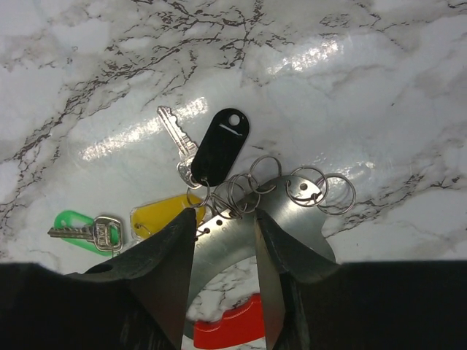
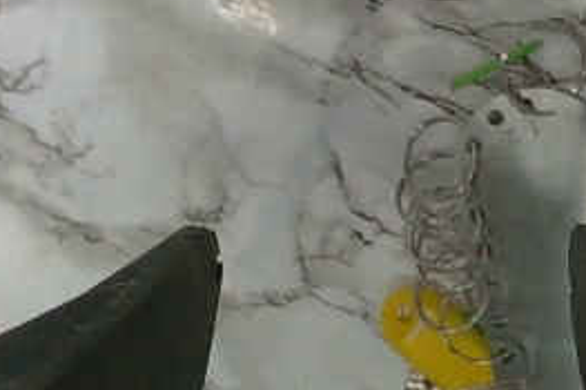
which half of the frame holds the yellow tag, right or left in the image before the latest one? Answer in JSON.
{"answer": "left"}
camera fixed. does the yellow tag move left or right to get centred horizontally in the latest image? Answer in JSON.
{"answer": "left"}
